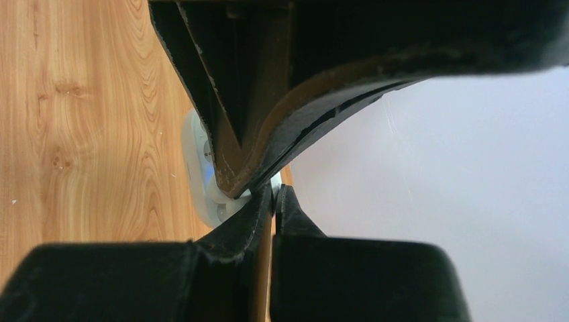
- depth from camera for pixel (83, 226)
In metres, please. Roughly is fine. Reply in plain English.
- Pixel (83, 226) lies at roughly 0.31 m from the camera.
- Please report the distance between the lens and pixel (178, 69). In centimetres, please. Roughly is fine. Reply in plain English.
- Seen from the camera, pixel (178, 69) lies at a depth of 10 cm.
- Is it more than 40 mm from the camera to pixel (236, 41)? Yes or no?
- yes
